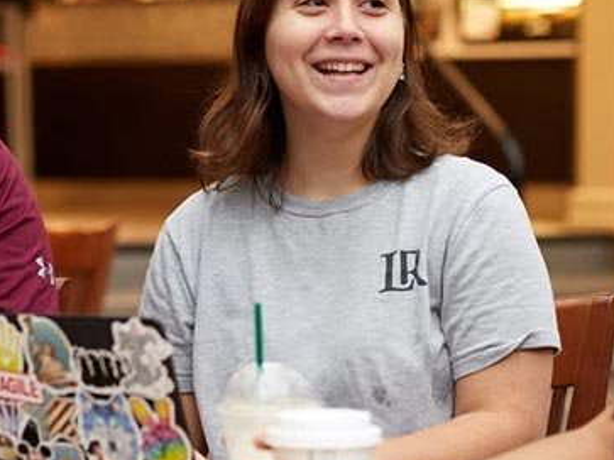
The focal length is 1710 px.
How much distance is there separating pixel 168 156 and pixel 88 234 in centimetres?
910

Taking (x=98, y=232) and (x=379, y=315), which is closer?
(x=379, y=315)

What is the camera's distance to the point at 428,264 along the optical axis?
2068 mm

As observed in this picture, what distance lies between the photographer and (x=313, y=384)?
6.77ft

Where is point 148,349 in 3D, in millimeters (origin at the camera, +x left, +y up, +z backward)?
(135, -101, -1455)

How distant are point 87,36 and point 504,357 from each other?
1139cm

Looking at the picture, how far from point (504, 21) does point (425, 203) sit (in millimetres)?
9923

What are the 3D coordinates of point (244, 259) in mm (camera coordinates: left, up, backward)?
(78, -37, -2141)

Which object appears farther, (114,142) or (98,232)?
(114,142)

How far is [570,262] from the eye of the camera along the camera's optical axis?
26.6ft

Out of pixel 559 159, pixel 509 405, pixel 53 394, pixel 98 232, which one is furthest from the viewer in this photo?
pixel 559 159

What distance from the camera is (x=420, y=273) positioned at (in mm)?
2064

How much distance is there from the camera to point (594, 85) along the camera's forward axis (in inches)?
387

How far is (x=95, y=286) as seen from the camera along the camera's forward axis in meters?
3.04

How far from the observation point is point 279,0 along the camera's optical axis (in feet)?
7.12

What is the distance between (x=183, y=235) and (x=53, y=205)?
9758 mm

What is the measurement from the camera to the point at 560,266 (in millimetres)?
8063

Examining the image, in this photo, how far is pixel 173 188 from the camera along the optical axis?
40.0 ft

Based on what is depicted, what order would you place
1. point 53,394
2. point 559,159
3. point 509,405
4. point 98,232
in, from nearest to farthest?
point 53,394 → point 509,405 → point 98,232 → point 559,159

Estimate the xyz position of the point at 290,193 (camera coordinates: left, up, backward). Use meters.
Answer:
(0.02, 0.05, -2.18)

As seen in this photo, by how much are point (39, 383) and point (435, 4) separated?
1075 centimetres

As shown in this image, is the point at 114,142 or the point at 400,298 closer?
the point at 400,298

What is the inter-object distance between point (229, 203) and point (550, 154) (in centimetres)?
931
